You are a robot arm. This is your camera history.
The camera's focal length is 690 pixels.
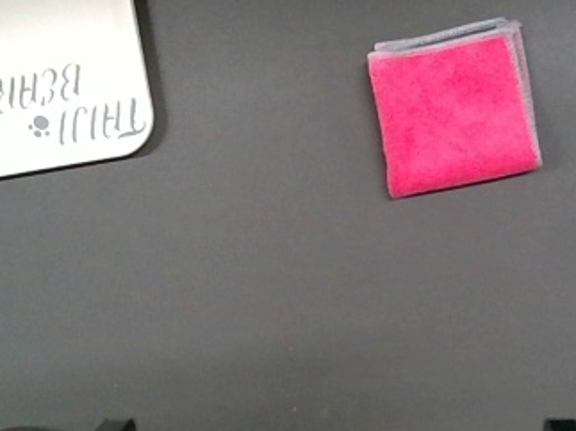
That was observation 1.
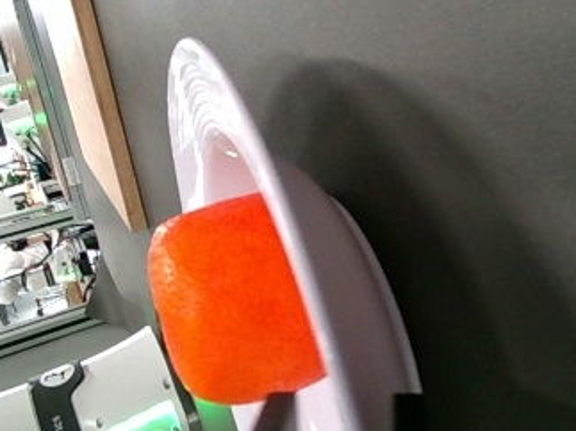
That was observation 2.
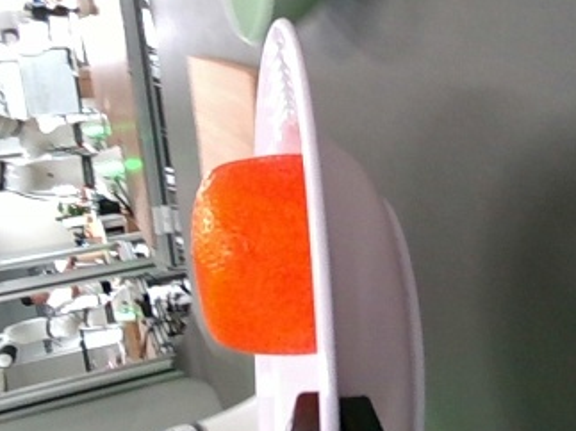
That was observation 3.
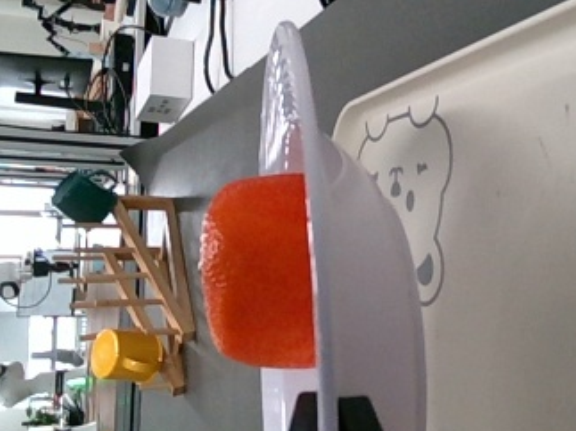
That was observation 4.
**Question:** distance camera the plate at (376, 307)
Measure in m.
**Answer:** about 0.153 meters

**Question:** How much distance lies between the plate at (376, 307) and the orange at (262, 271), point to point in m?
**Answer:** about 0.052 meters

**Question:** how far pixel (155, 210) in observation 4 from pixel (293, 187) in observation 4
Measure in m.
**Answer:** about 0.990 meters

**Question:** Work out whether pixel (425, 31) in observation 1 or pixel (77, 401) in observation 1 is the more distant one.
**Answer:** pixel (77, 401) in observation 1

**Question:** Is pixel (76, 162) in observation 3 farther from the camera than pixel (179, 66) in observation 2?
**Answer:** yes

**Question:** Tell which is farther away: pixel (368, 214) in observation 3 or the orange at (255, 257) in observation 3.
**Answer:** the orange at (255, 257) in observation 3

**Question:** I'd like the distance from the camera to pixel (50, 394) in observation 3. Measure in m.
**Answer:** about 1.414 meters

